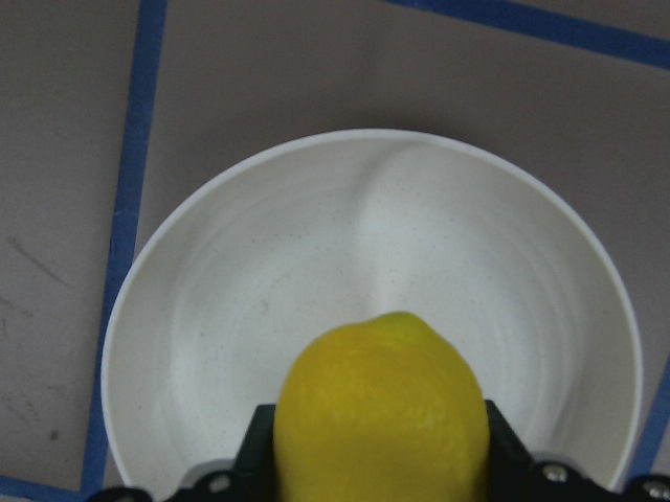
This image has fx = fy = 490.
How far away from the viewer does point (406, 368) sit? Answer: about 14.6 cm
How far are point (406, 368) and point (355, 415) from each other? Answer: about 2.1 cm
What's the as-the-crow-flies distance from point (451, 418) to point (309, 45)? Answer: about 13.8 cm
